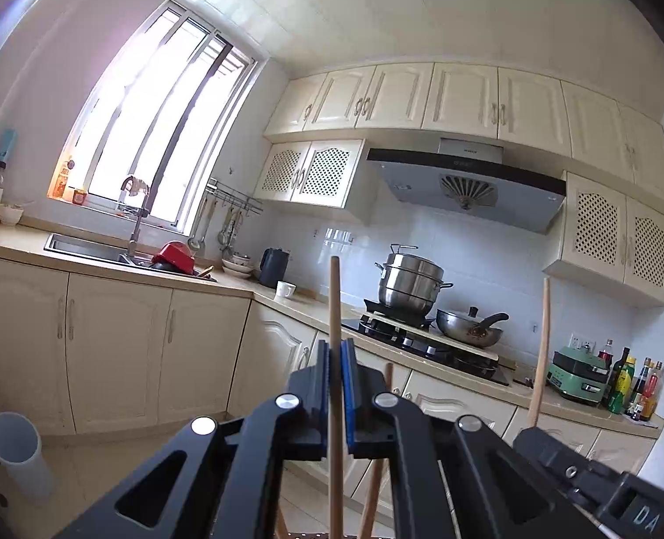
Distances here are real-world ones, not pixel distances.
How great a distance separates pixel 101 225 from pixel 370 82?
166.8cm

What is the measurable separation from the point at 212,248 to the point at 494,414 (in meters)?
1.705

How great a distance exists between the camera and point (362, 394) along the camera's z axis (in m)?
0.082

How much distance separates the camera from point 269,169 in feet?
5.769

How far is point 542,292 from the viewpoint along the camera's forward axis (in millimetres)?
1094

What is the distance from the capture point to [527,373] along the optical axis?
90.8 cm

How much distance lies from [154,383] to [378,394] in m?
1.168

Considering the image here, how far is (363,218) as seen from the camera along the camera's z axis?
5.226ft

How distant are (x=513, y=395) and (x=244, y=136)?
1.955 metres

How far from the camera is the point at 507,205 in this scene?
1065mm

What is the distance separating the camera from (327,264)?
177.8cm

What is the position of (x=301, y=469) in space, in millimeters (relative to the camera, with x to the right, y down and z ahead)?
(-139, 900, 980)

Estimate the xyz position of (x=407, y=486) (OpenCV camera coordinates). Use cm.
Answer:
(1.7, 4.7, 4.4)

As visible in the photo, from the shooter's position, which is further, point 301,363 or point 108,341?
point 301,363

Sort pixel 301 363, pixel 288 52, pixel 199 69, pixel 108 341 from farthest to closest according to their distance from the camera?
pixel 288 52 > pixel 199 69 > pixel 301 363 > pixel 108 341

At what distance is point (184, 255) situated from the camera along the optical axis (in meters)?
1.126

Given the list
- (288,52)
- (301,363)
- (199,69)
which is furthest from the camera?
(288,52)

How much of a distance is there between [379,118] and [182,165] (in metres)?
1.171

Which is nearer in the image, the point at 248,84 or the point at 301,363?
the point at 301,363

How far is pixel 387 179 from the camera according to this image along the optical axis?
1.339 meters

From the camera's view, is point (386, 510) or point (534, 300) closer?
point (386, 510)

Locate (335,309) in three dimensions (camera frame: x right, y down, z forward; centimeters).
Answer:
(0.2, 2.1, 13.8)

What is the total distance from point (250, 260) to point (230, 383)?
78.3 centimetres
